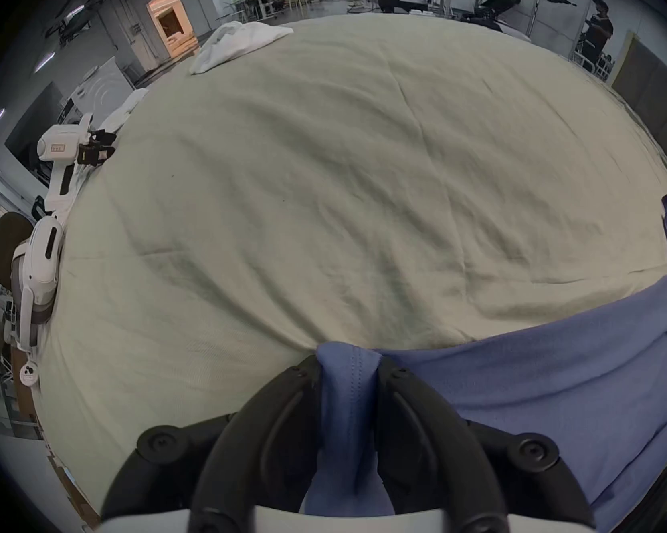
In this image, the depth of the spot at pixel (293, 115) is roughly 16.2 centimeters.
Of the spot at pixel (521, 143) and the spot at pixel (467, 95), the one in front from the camera's view is the spot at pixel (521, 143).
By my estimate, the spot at pixel (186, 105) is 22.1 centimeters from the camera.
The segment joining the spot at pixel (331, 226) and the spot at pixel (304, 250) has a length of 2.0 centimeters.
